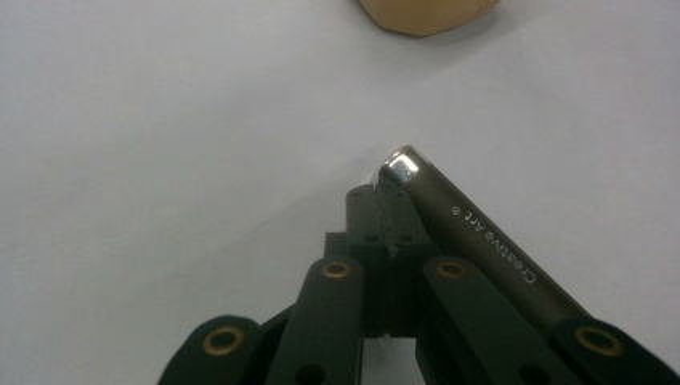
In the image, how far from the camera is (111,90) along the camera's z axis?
12.7 cm

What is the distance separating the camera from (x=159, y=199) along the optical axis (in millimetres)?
110

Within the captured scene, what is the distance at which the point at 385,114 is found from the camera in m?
0.136

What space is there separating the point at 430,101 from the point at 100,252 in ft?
0.418

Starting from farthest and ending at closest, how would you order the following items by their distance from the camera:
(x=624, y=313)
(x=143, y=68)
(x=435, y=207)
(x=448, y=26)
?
(x=448, y=26), (x=143, y=68), (x=624, y=313), (x=435, y=207)

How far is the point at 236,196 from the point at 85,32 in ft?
0.322

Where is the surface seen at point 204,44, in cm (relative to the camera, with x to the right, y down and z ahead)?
(-5.6, -6.1, 14.3)

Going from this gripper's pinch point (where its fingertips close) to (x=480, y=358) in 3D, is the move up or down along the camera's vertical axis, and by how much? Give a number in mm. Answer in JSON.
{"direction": "down", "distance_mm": 16}

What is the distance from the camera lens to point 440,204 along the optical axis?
88mm

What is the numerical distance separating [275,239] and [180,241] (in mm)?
28

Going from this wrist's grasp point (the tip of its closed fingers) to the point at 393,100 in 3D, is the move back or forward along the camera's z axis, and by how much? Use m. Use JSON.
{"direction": "forward", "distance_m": 0.028}

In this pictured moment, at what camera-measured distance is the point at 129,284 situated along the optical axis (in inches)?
3.85

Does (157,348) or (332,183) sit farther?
(332,183)

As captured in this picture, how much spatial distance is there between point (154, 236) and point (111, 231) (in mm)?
13

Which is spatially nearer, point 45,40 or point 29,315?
point 29,315

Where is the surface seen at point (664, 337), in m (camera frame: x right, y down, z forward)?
(0.102, 0.046, 0.108)

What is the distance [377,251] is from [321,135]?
71mm

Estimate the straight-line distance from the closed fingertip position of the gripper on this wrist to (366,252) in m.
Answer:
0.045

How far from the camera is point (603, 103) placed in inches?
6.03

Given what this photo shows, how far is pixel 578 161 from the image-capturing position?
0.137 m

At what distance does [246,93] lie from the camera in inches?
5.26

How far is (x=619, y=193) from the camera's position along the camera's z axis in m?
0.132

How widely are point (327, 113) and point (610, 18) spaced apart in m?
0.168

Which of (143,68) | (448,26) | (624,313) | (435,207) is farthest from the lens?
(448,26)

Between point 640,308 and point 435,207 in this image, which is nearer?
point 435,207

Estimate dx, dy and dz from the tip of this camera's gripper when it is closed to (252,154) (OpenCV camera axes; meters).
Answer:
(-0.041, -0.020, 0.009)

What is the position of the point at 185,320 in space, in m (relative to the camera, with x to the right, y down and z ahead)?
(-0.042, 0.035, 0.095)
